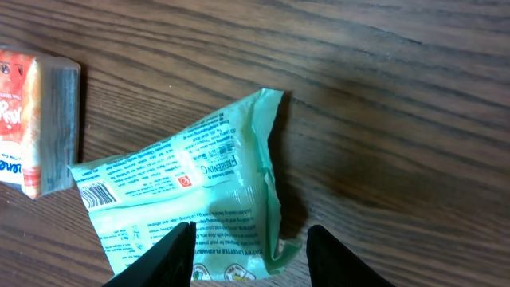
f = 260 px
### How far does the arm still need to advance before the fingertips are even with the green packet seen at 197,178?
0.017 metres

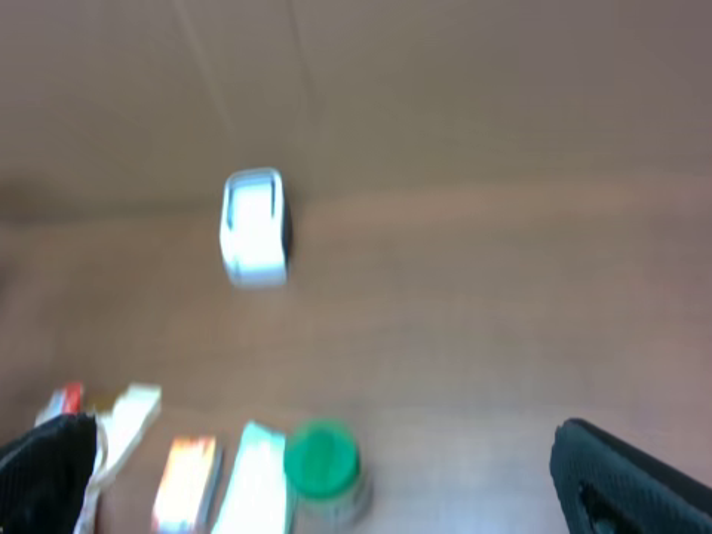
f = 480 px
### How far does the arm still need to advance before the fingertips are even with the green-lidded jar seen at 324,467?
0.225 metres

